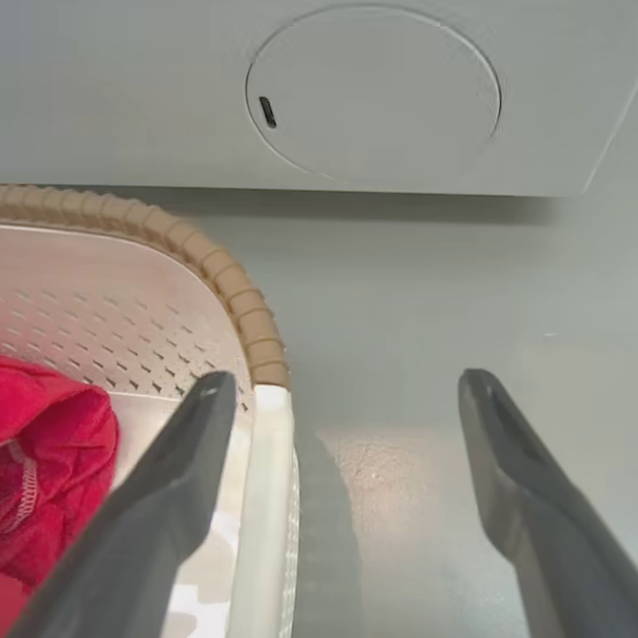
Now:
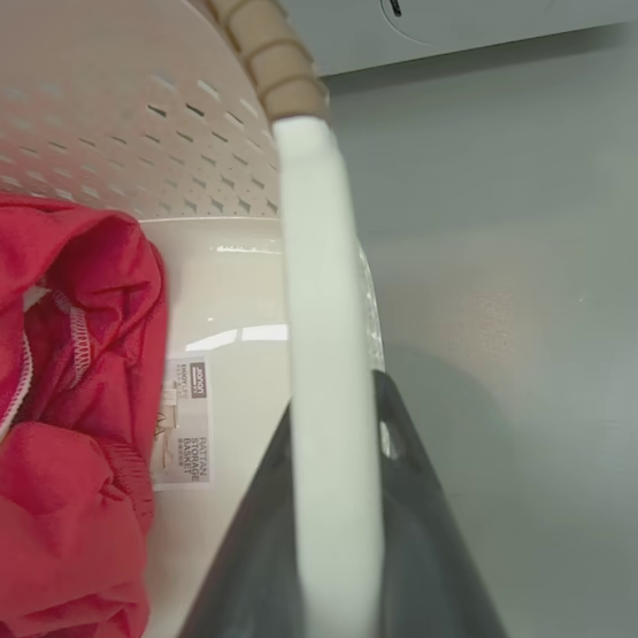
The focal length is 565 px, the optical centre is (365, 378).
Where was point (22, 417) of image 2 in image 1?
out of view
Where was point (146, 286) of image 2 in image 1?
[100, 450]
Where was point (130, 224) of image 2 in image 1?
[102, 397]
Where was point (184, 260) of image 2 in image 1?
[138, 431]
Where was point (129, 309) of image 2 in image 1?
[79, 468]
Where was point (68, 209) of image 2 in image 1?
[52, 376]
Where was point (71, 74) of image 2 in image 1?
[101, 296]
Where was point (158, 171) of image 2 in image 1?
[140, 363]
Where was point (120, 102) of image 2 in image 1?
[130, 318]
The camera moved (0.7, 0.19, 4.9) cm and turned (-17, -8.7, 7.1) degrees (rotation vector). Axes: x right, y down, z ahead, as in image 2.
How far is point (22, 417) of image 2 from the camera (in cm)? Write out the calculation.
Same point in image 1: out of view, so can't triangulate
Depth by eye ≈ 20.6 cm
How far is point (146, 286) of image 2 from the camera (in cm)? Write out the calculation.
Same point in image 1: (100, 450)
Lens distortion: small
Without the rotation = (100, 450) rotated by (17, 8.7, -7.1) degrees = (199, 307)
Shift in x = 199 - 146 = 53 px
Pixels from centre = 199 - 365 = -166 px
Depth = (focal length × move right - pixels from centre × move ahead) / shift = (565 × 0.7 - (-166) × 4.9) / 53 = (395.5 - (-813.4)) / 53 = 1208.9 / 53 = 22.8 cm
